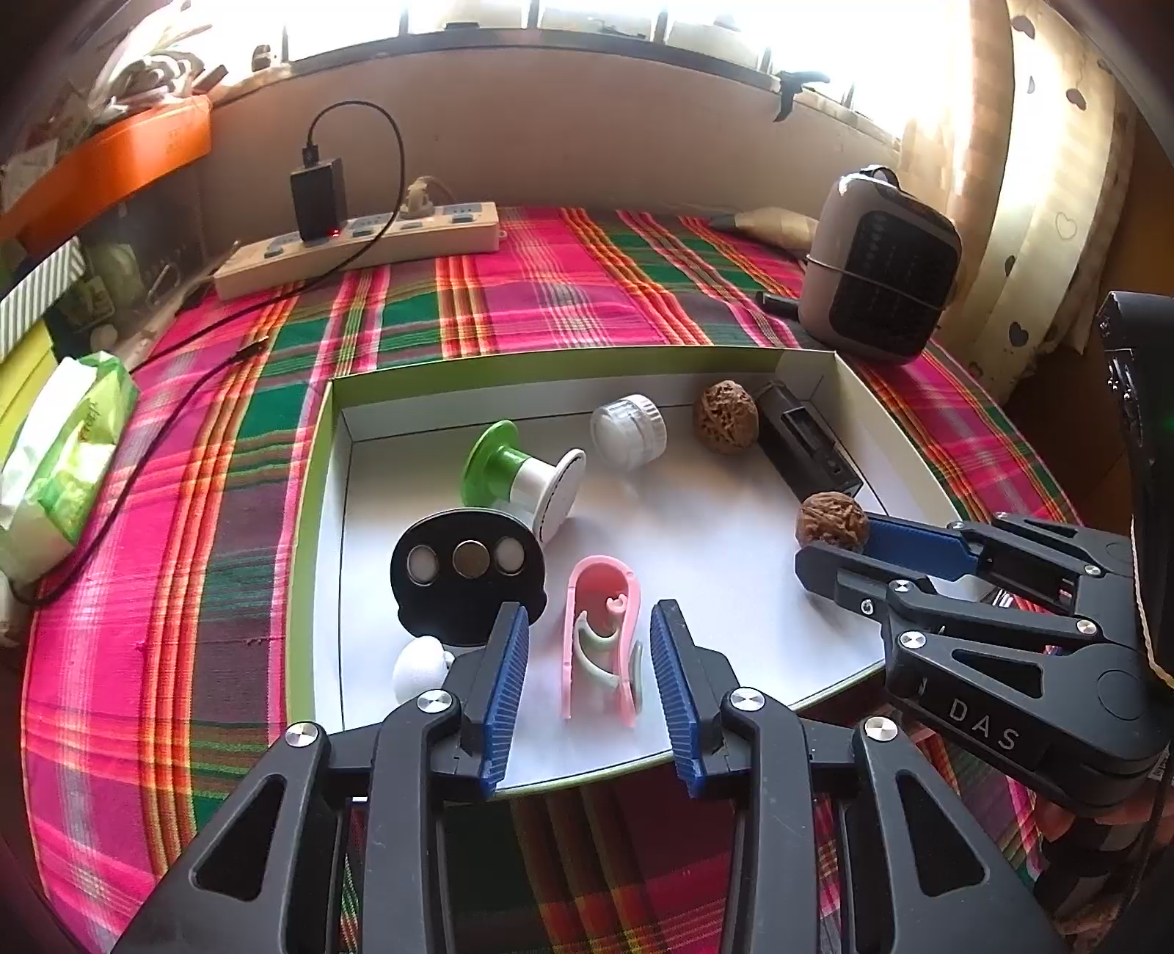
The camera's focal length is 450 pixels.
Q: Which is further into the scene, the white ball seen at (417, 672) or the heater seen at (877, 282)?
A: the heater
Q: Which is further into the scene, the pitted nut seen at (726, 416) or the black disc seen at (465, 579)?
A: the pitted nut
Q: Which is further into the scene, the shallow green-rimmed box seen at (322, 514) or the power strip seen at (352, 245)?
A: the power strip
Q: Which is further into the scene, the green-and-white spool seen at (521, 478) or the small white jar seen at (628, 434)?
A: the small white jar
Q: Which is further into the scene, the pink clip seen at (602, 646) or the walnut seen at (833, 521)?
A: the walnut
